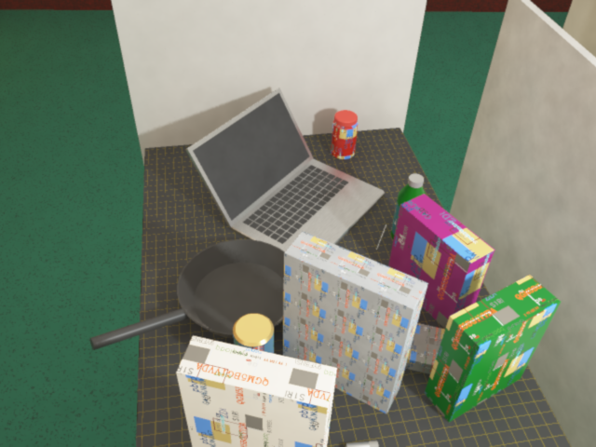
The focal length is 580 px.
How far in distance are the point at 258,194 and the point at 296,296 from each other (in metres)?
0.48

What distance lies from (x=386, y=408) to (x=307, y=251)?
0.31 metres

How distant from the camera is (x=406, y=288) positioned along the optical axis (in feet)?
2.61

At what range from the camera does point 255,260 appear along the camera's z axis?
1.19 m

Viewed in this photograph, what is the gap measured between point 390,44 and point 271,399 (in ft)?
3.32

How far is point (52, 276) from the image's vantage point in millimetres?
2293

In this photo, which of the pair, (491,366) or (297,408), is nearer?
(297,408)

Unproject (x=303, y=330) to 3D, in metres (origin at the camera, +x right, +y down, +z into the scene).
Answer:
(0.008, 0.173, 0.935)

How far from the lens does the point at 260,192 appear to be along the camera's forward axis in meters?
1.32

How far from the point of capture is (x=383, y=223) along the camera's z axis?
1300 mm

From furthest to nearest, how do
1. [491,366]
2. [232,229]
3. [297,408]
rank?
[232,229]
[491,366]
[297,408]

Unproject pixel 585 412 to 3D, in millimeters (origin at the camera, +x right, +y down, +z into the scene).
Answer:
(629, 413, 1266)

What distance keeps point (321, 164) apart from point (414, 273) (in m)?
0.44

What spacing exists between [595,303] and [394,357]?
582 mm

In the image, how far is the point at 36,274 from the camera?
90.49 inches

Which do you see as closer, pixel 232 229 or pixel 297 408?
pixel 297 408

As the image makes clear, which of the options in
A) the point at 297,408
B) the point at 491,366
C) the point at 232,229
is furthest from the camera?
the point at 232,229

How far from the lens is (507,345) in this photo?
86.6cm

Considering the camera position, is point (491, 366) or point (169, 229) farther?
point (169, 229)

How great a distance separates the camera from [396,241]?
1118 mm

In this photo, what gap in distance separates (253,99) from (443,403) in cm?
86.0

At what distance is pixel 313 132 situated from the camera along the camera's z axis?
60.80 inches

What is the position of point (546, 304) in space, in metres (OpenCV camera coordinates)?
(0.371, 0.120, 0.864)
